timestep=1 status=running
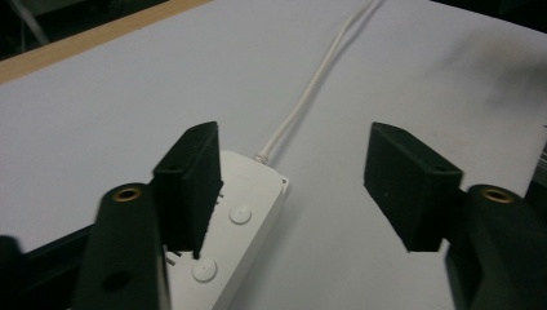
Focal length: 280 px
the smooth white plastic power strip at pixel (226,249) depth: 18 centimeters
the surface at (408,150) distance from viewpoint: 8 centimeters
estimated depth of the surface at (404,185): 8 centimeters
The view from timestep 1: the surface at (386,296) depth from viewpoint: 19 centimeters
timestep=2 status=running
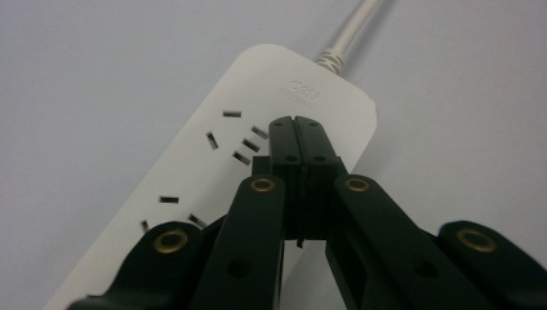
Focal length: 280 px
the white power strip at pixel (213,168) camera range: 11 centimeters
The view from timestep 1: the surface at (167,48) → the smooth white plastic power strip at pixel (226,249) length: 32 centimeters
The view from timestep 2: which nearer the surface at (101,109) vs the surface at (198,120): the surface at (198,120)
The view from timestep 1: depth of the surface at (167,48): 39 centimeters
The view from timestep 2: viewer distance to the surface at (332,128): 11 centimeters
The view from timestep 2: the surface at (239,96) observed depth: 12 centimeters
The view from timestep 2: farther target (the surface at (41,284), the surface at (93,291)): the surface at (41,284)
